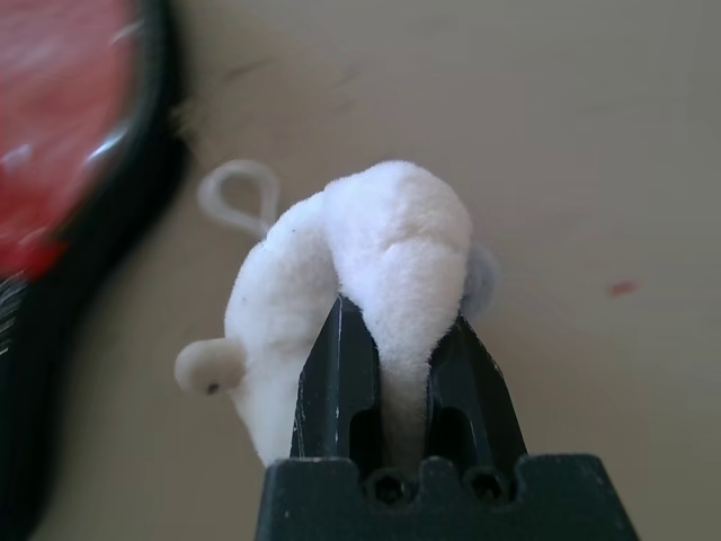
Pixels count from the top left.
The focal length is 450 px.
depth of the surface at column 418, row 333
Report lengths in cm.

9.5 cm or so.

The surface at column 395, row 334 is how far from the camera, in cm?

I'd estimate 9.5 cm.

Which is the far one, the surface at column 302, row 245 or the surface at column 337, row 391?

I think the surface at column 302, row 245.

